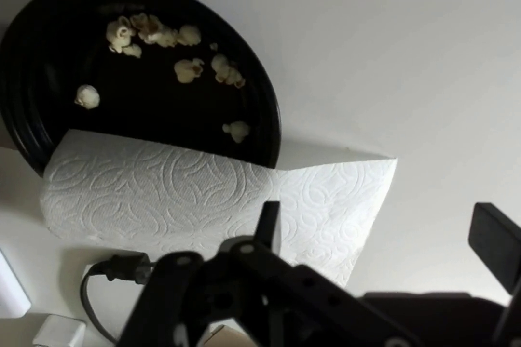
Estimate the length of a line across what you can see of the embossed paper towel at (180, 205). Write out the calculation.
Physical size ≈ 27.2 cm
Edge pixels: (39, 193), (373, 222)
Size in the image = sqrt((373 - 39)^2 + (222 - 193)^2) = 335 px
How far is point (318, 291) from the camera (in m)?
0.087
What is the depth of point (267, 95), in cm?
22.6
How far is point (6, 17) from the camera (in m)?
0.245
